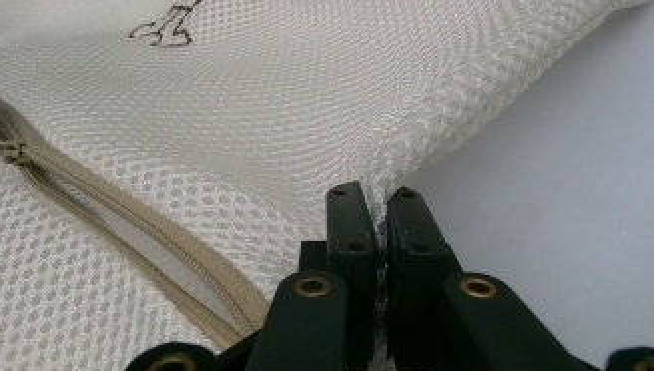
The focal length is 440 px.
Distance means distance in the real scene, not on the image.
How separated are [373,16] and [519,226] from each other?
108 millimetres

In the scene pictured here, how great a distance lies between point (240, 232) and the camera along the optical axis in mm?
94

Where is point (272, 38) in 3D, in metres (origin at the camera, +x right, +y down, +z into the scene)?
(-0.025, -0.067, 0.203)

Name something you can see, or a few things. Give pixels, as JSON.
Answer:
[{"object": "mesh", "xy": [375, 178]}]

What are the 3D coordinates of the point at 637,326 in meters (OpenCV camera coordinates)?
(0.089, 0.040, 0.121)

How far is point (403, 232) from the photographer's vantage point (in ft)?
0.264

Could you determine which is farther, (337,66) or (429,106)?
(337,66)

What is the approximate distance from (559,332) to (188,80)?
0.164m

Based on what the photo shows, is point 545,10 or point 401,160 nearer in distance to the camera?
point 401,160

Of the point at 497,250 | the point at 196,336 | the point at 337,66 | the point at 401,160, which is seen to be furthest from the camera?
the point at 337,66

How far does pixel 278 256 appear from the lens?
91mm

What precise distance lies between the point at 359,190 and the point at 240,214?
28 millimetres

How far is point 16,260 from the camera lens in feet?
0.356

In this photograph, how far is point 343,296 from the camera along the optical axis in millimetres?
65

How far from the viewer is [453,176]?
0.159 meters

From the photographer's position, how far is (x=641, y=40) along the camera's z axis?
0.612 ft

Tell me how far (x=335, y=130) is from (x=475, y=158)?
5.3 cm

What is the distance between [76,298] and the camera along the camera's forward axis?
0.098 metres
